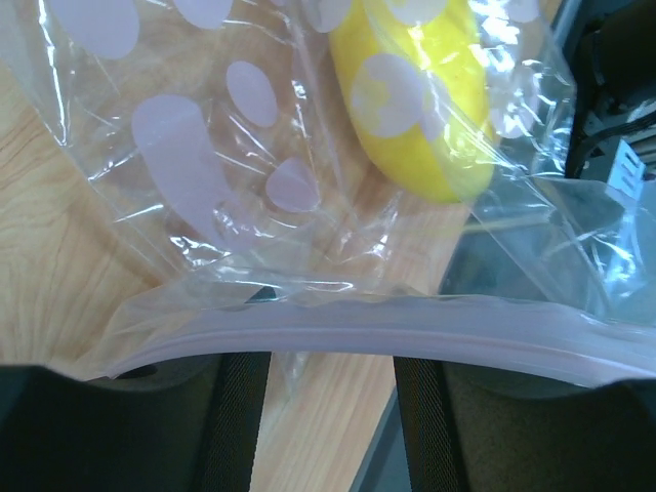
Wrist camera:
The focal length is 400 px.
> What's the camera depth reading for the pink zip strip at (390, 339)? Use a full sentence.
Relative to the camera, the pink zip strip at (390, 339) sits at a depth of 96 mm.
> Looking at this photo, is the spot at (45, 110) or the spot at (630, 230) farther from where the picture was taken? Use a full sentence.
From the camera's viewpoint, the farther of the spot at (45, 110) and the spot at (630, 230) is the spot at (630, 230).
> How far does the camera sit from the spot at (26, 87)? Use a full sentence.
Along the camera's viewing axis, the spot at (26, 87) is 140 mm out.
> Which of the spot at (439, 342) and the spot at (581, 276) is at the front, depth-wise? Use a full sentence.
In this photo, of the spot at (439, 342) and the spot at (581, 276), the one closer to the camera is the spot at (439, 342).
